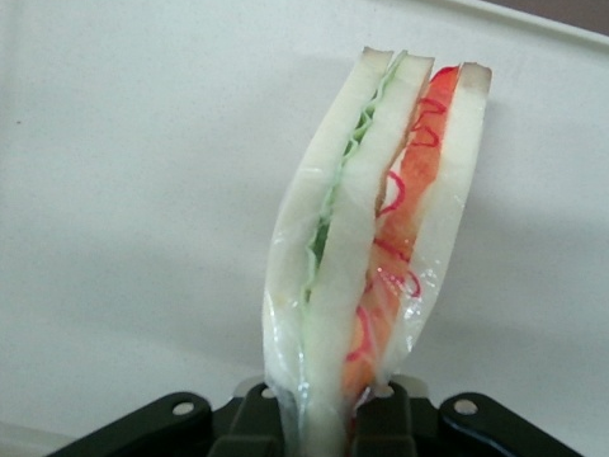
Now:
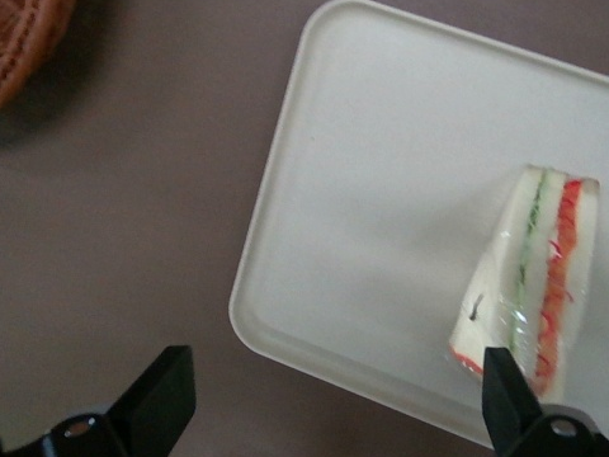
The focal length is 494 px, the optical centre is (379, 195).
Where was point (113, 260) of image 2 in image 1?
out of view
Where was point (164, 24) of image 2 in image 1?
out of view
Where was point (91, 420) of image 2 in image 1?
on the gripper
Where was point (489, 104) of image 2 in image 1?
[282, 50]
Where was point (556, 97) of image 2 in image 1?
[377, 31]
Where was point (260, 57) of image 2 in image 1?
out of view
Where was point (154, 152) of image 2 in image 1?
out of view
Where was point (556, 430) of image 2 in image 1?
on the gripper
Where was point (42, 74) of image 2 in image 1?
out of view
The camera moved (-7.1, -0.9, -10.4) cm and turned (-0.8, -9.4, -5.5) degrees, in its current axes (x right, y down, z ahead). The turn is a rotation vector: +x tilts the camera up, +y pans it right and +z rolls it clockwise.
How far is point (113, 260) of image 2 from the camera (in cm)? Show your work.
Same point in image 1: out of view, so can't triangulate
Depth by eye ≈ 39.3 cm
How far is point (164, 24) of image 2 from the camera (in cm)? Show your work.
Same point in image 1: out of view, so can't triangulate
Depth by eye ≈ 34.8 cm
